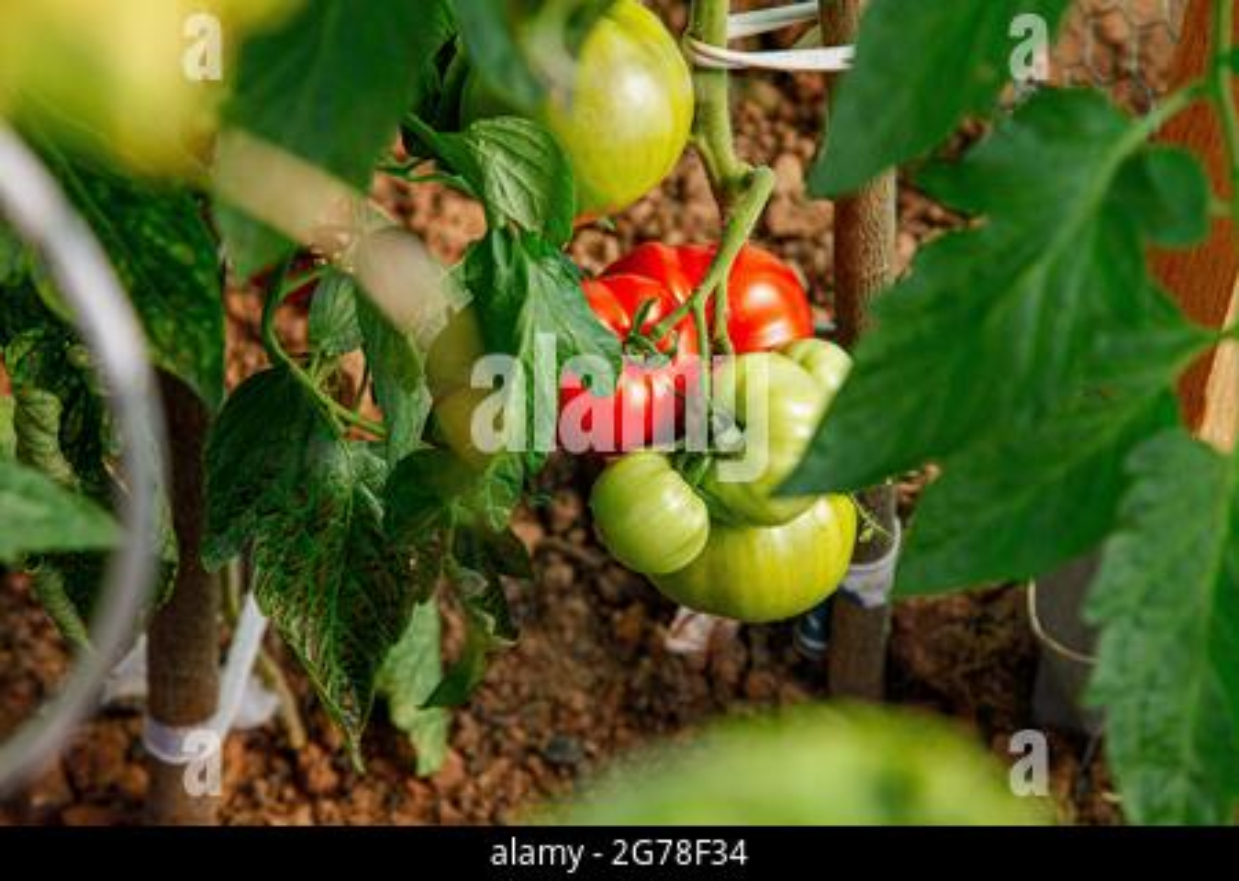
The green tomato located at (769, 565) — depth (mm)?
It's 1120 mm away.

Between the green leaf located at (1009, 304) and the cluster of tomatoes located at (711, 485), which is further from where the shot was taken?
The cluster of tomatoes is further.

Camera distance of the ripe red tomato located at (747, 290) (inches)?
47.3 in from the camera.

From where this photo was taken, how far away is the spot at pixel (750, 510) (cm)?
That's 110.4 cm.

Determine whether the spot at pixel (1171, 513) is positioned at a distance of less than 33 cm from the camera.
No

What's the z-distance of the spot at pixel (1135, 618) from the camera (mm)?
It's roughly 769 mm from the lens.

